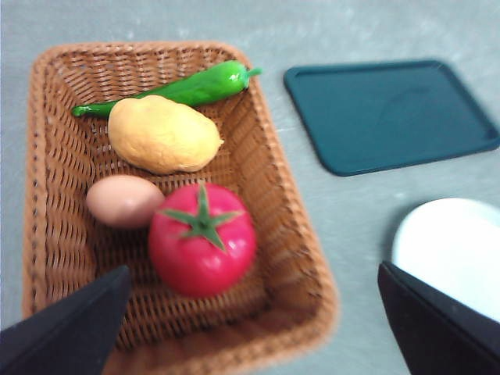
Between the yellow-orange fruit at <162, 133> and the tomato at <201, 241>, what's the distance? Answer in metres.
Around 0.104 metres.
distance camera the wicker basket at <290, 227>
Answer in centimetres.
The camera is 28.1 centimetres from the wicker basket at <290, 227>.
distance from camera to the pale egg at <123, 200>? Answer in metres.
0.274 metres or so.
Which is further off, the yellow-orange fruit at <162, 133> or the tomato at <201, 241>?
The yellow-orange fruit is more distant.
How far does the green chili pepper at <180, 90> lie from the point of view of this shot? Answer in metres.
It's roughly 0.338 metres from the lens.
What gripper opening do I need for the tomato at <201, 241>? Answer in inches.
About 3.0 inches, judging by the image.
